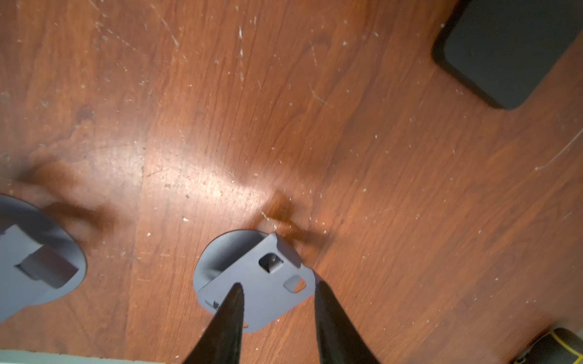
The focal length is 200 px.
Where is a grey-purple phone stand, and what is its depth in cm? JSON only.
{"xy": [252, 258], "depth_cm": 13.3}
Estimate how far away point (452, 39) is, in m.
0.112
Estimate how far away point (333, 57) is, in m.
0.115
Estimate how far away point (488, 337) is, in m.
0.253
